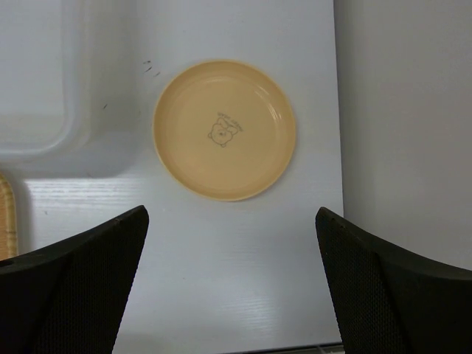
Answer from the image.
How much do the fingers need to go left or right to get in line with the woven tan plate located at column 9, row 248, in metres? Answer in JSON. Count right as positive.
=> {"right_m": -0.275}
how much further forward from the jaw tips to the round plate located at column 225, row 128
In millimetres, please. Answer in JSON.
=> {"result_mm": 241}
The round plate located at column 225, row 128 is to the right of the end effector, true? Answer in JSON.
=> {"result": false}
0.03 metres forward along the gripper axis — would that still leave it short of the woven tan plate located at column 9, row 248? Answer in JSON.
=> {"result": true}
